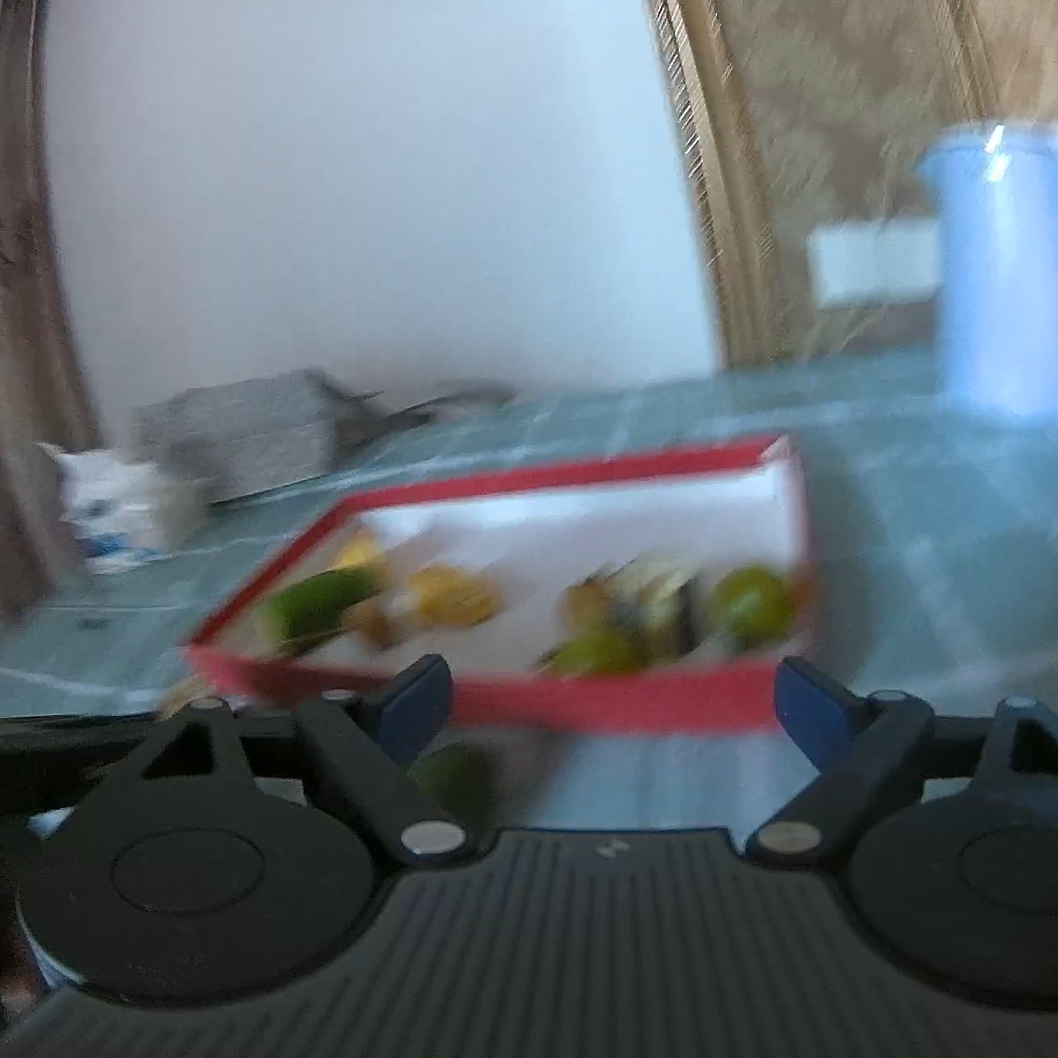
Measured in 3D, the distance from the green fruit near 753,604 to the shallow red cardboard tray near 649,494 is 15.0cm.
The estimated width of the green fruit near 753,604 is 3.2cm.
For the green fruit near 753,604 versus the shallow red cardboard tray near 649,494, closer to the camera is the green fruit.
